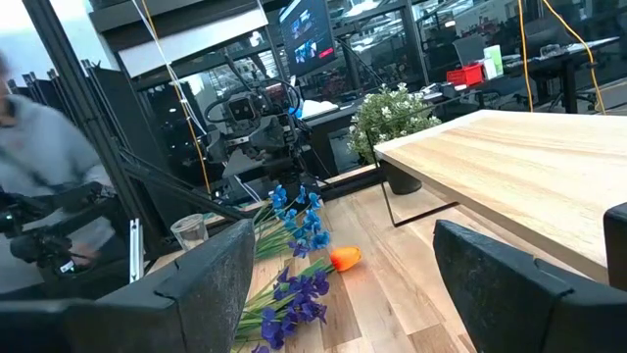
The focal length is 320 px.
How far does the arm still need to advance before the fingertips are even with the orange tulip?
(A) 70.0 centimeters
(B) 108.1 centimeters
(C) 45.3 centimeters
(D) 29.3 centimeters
D
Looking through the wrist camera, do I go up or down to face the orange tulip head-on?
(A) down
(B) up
A
